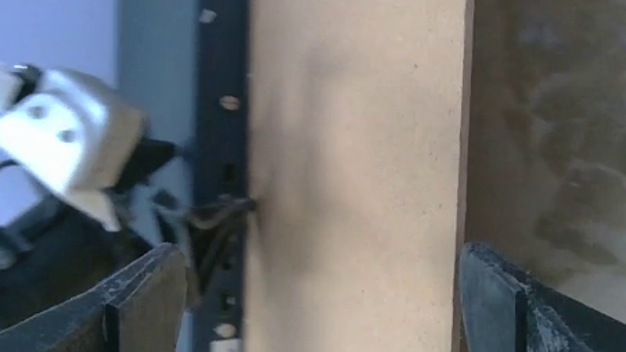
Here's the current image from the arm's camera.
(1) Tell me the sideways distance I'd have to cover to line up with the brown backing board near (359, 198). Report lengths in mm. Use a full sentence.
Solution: Relative to the jaws, the side-to-side position of the brown backing board near (359, 198) is 16 mm right.
